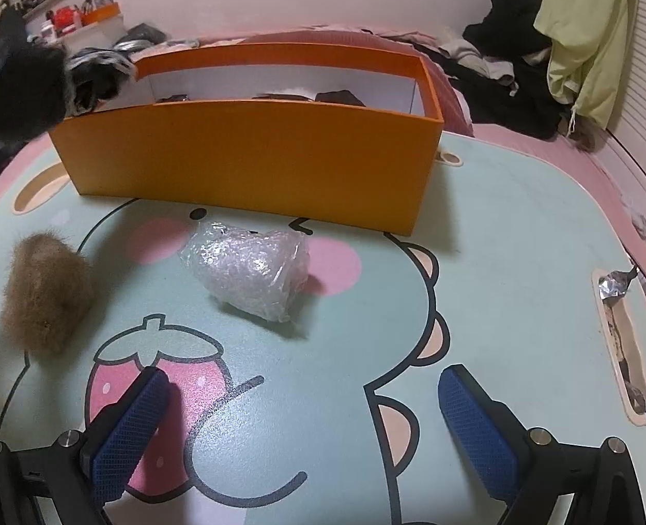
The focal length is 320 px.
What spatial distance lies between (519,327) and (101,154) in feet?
0.819

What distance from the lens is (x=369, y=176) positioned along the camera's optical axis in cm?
13.9

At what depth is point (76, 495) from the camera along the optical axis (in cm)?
3.8

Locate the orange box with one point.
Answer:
(253, 159)

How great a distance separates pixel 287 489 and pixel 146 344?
8.2 cm

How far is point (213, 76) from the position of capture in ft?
0.687

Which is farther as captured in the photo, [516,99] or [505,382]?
[516,99]

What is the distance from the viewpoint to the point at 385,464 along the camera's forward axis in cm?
9.2

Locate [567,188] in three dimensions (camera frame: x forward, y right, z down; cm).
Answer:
(21.2, 21.4, -6.7)

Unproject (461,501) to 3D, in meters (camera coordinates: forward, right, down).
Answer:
(0.080, 0.051, 0.082)

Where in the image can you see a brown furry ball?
(46, 301)

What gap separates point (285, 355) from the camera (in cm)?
11.9

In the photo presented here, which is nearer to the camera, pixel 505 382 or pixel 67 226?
pixel 505 382

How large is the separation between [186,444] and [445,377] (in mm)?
96

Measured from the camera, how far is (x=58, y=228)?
168 mm

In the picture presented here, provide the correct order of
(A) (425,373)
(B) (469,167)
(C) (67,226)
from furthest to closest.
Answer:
(B) (469,167), (C) (67,226), (A) (425,373)

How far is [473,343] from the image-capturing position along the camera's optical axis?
0.123 meters

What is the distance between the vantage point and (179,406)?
10.2 cm

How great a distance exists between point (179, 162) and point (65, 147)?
0.097 metres
